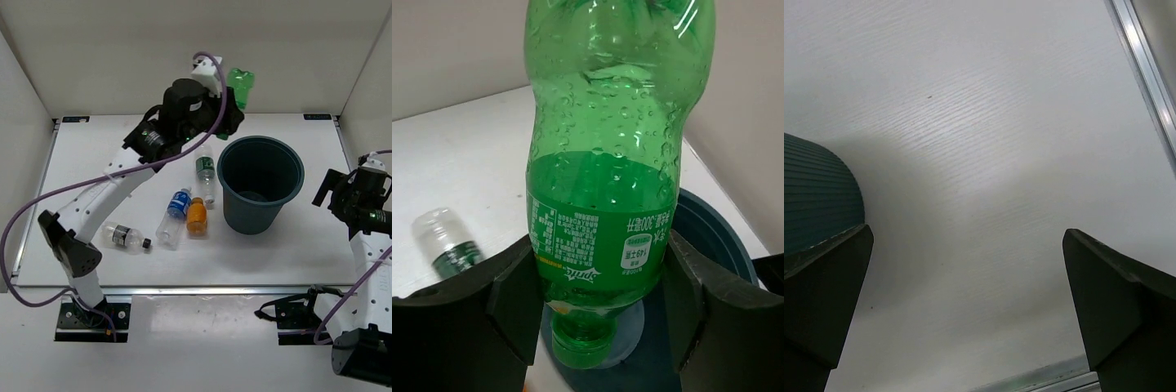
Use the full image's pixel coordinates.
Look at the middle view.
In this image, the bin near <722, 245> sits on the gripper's right.
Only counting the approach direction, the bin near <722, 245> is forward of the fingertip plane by 0.118 m.
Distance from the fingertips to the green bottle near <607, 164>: 0.057 m.
